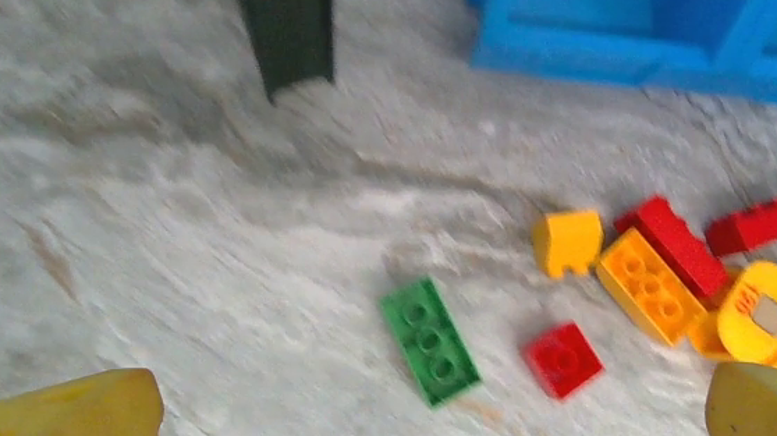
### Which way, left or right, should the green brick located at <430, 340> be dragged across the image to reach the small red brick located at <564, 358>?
right

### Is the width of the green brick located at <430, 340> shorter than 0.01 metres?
no

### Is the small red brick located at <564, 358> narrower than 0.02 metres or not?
no

